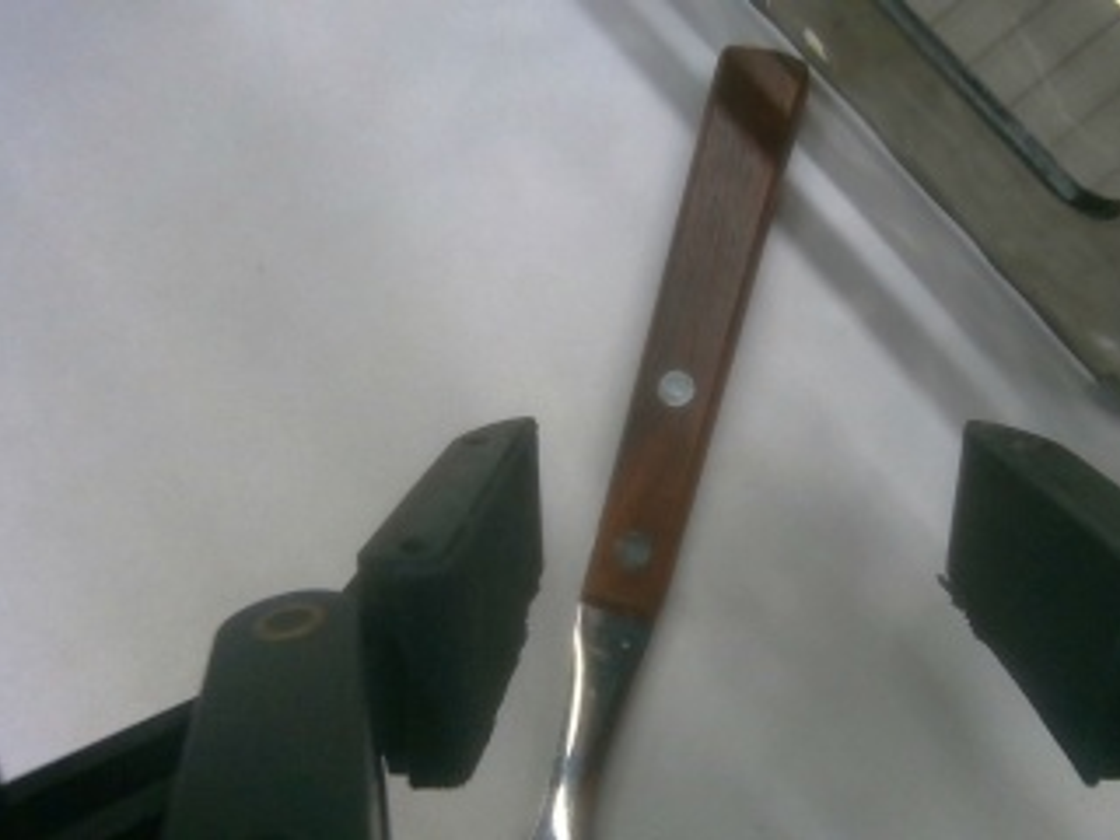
Tell me the width of the handle at x=691, y=351 in the real world. Answer in centimetres. Reply in plain English.
I'd estimate 1.4 centimetres.
What distance is the handle at x=691, y=351 from the camera at? Answer in centimetres. Reply in plain English.
12.5 centimetres from the camera.
What's the end-to-end length of the handle at x=691, y=351? Answer in centimetres. Reply in plain English.
I'd say 9.8 centimetres.
